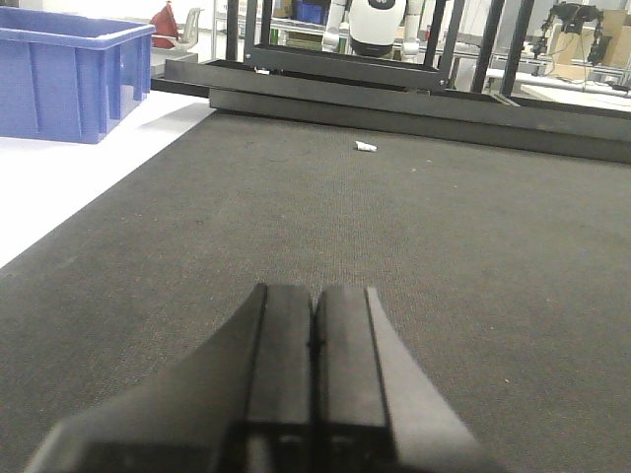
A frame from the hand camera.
The camera sees the long black metal rail at pixel column 444, row 109 at a depth of 92.2cm.
Going straight from pixel column 267, row 162 to the long black metal rail at pixel column 444, row 109 covers 40.3cm.
The distance between the lens and pixel column 83, row 146 is 77.1cm.
In terms of distance to the camera, between pixel column 519, row 384 and pixel column 452, row 233 the larger belongs to pixel column 452, row 233.
Looking at pixel column 300, row 296 and pixel column 267, row 162, what sits nearer the lens is pixel column 300, row 296.
